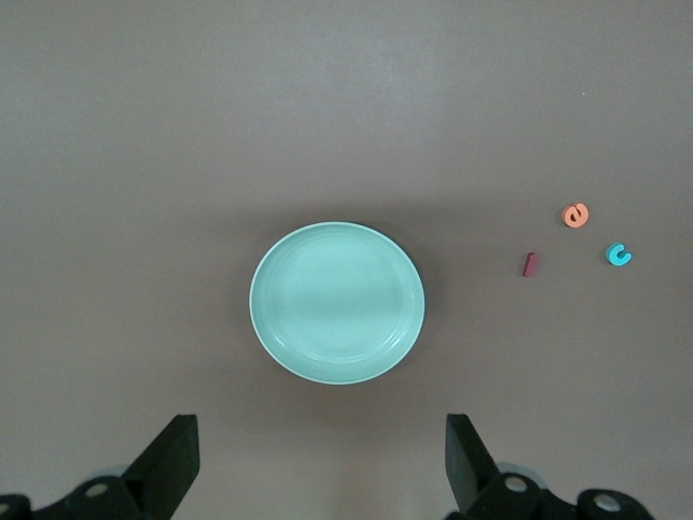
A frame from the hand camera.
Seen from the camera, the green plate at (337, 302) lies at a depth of 0.493 m.
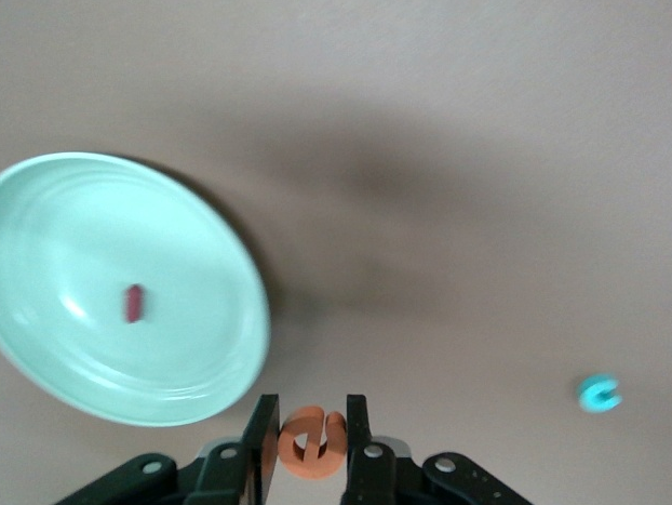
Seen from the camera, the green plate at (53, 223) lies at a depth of 0.268 m.
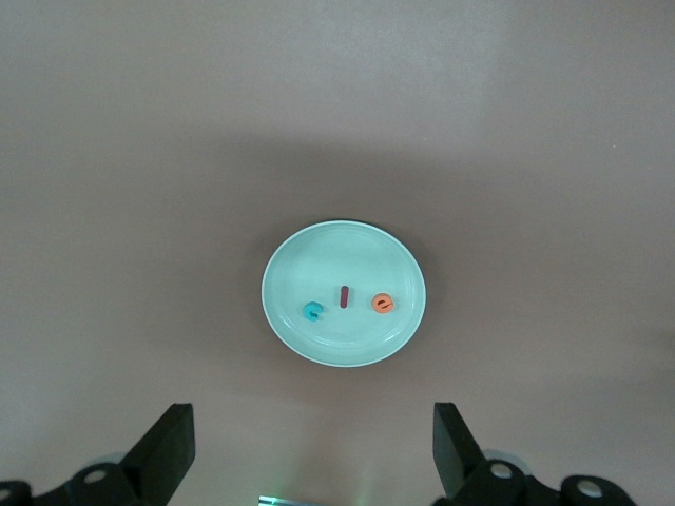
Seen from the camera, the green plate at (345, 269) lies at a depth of 0.499 m.
